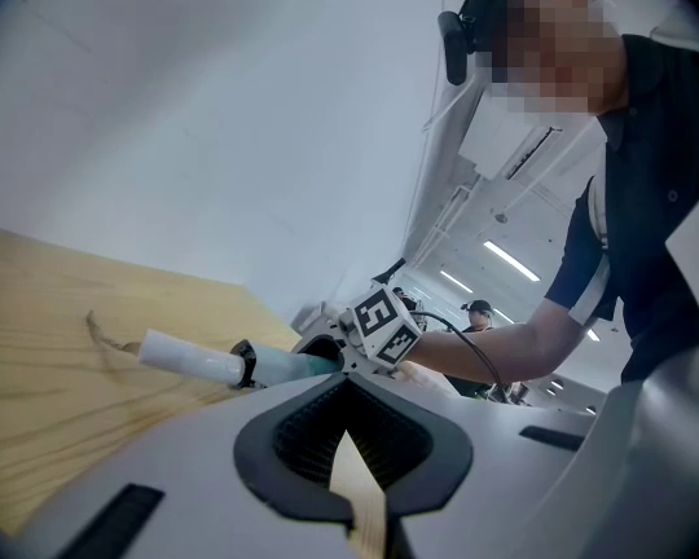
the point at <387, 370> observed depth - 253 mm
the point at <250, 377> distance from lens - 173 mm
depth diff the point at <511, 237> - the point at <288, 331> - 2616 mm
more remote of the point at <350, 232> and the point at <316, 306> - The point at <316, 306>
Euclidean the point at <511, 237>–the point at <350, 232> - 3748 mm
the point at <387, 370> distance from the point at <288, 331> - 331 mm
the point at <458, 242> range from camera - 4372 mm
